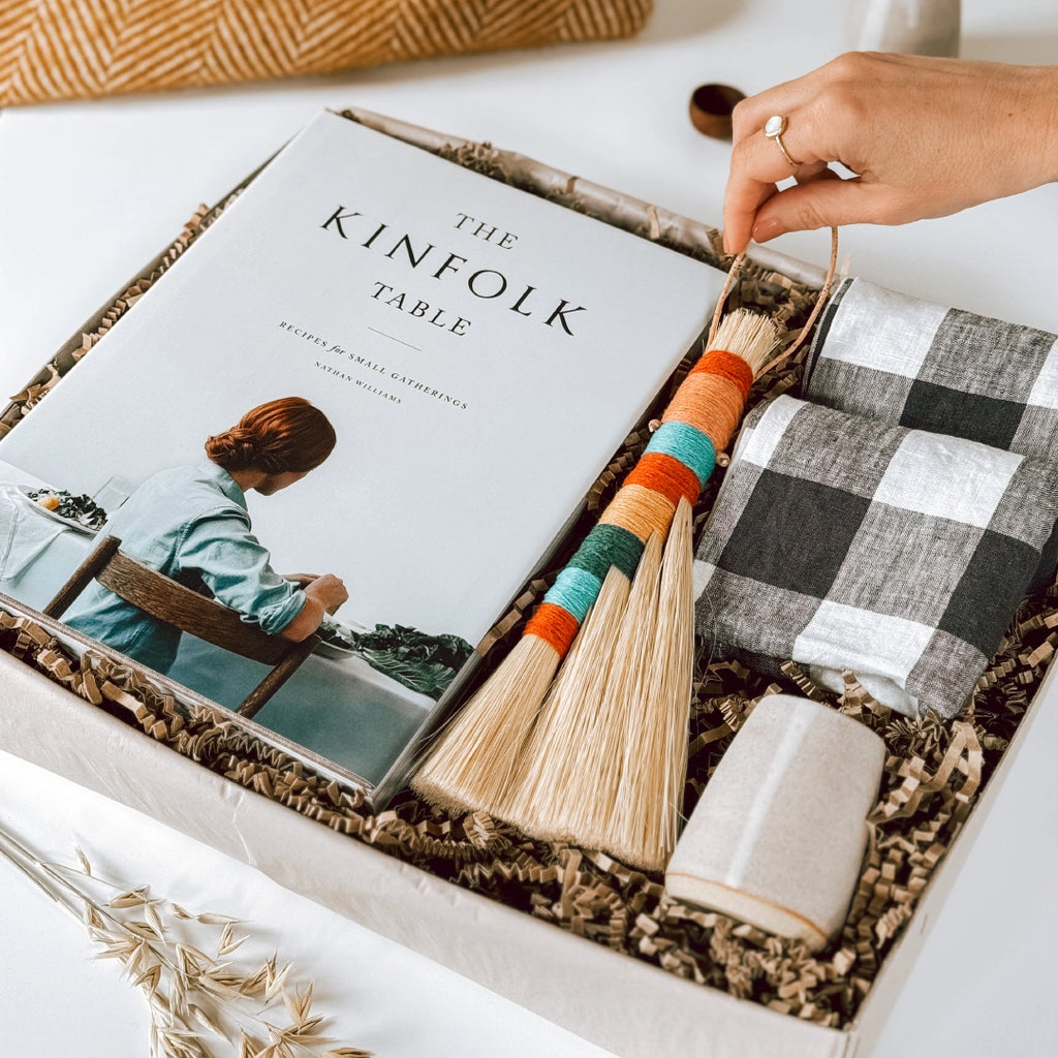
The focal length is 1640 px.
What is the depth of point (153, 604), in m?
0.680
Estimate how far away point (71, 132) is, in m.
0.933
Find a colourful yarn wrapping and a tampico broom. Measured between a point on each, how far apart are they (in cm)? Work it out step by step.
Colourful yarn wrapping: pixel (651, 491), depth ≈ 71.8 cm
Tampico broom: pixel (578, 588), depth ≈ 69.8 cm
Difference across the image ≈ 5.3 cm
Depth difference = 71.8 - 69.8 = 2.0 cm
Distance = √(difference across the image² + depth difference²) = √(5.3² + 2.0²) = 5.7 cm
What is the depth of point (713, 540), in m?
0.720
